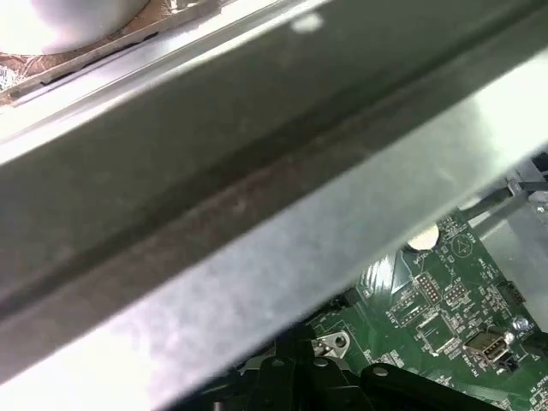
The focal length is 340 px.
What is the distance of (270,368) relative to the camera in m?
0.108

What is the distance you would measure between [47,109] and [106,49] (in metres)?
0.048

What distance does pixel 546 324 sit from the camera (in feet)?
0.652

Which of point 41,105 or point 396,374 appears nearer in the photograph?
point 396,374

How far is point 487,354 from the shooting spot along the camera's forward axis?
16.6 centimetres

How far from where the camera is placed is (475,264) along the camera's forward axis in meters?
0.186

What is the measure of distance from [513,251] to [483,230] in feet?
0.072

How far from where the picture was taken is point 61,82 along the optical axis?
0.629 feet

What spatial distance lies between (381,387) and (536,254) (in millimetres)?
167

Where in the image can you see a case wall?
(258,188)

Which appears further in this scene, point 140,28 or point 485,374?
point 140,28

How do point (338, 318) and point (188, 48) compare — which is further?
point (188, 48)

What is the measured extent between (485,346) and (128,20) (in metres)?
0.264

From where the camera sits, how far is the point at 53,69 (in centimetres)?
19.0

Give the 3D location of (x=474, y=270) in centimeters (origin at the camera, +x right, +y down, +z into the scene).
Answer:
(11.1, 3.3, 18.5)

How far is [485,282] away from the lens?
18.5 cm

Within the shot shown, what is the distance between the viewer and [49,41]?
7.36 inches

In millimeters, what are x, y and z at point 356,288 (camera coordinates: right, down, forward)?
(43, 41, 176)
